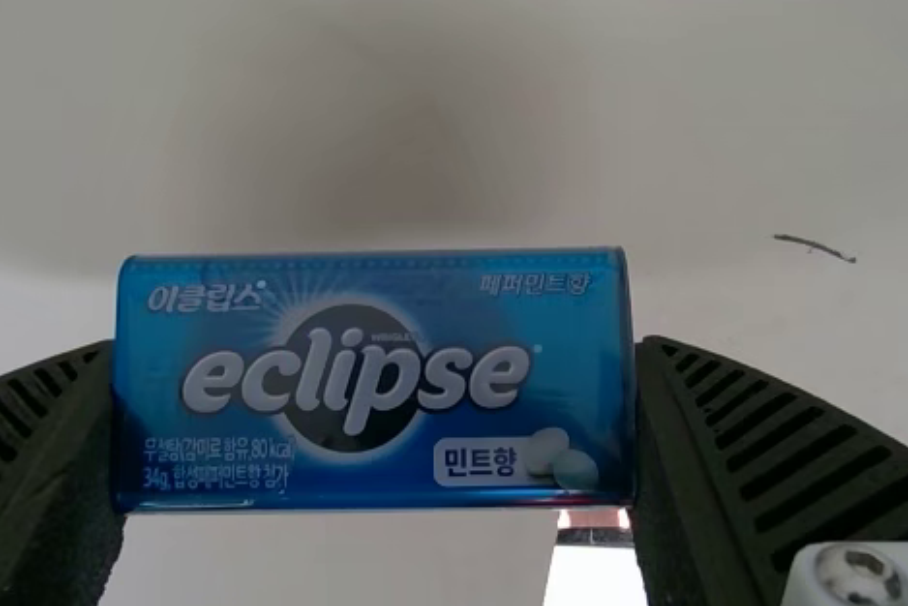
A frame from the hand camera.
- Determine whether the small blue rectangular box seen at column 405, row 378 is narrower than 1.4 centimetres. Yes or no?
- no
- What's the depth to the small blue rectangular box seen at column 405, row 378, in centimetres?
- 10 centimetres
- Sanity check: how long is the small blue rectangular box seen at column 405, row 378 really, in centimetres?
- 7 centimetres
